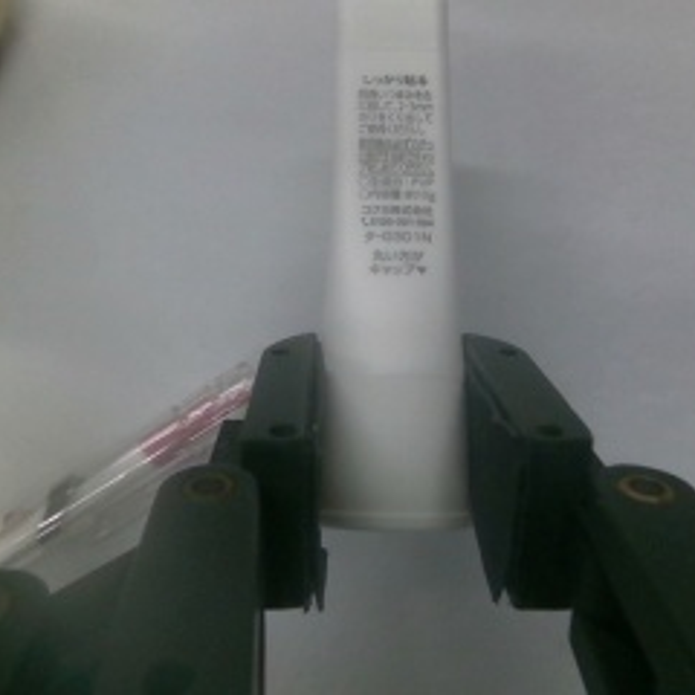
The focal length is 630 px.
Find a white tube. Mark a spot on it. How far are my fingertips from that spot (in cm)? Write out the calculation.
Where the fingertips would meet: at (381, 395), depth: about 11.2 cm
White tube: at (395, 441), depth: about 8.9 cm
Ahead = object depth - fingertip depth = 8.9 - 11.2 = -2.3 cm
Right of the fingertips: about 0.0 cm
Down from the fingertips: about 0.5 cm
Total distance = sqrt(ahead^2 + right^2 + down^2) = sqrt((-2.3)^2 + 0.0^2 + 0.5^2) = 2.4 cm
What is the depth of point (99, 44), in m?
0.167
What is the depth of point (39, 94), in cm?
16.7
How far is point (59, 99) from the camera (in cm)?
16.5
